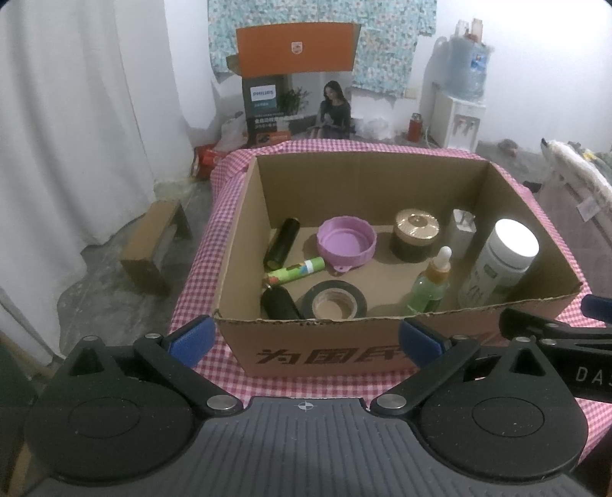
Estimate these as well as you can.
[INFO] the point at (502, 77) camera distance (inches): 51
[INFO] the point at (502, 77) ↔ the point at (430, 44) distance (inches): 21
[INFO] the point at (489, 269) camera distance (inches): 9
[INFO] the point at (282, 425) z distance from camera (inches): 2
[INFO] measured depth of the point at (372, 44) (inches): 51
